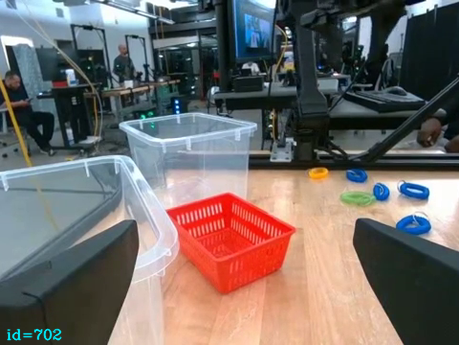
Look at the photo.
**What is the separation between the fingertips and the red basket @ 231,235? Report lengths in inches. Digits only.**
13.7

